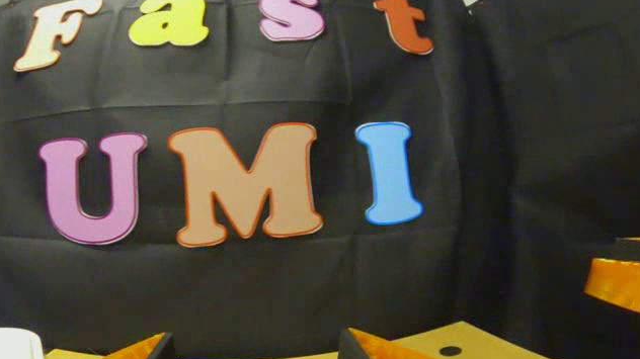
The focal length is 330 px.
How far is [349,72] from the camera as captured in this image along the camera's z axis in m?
0.846

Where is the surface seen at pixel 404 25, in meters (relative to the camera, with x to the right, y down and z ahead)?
(0.298, -0.556, 0.910)

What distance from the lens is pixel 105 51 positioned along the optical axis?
2.361 feet

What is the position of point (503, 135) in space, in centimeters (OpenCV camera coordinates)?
(54.7, -14.3, 82.6)

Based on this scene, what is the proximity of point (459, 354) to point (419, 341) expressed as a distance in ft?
0.420

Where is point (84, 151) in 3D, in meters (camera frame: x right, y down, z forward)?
(-0.609, -0.088, 0.672)

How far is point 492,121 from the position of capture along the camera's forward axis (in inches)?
33.22

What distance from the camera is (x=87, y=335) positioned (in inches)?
23.51

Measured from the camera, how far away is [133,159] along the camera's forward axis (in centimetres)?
70.4

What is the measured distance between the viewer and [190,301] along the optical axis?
697 mm

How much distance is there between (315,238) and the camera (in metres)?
0.785

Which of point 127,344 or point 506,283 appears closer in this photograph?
point 127,344

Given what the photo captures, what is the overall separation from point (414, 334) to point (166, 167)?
83.0cm

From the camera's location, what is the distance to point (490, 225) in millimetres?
810

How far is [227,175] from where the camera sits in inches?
29.72

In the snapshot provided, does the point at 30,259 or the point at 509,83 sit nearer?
the point at 30,259

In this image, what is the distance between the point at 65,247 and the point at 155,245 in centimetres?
26.1

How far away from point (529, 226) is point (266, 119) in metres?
0.754

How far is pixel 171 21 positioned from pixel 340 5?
53.2cm

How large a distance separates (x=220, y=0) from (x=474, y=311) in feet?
4.292
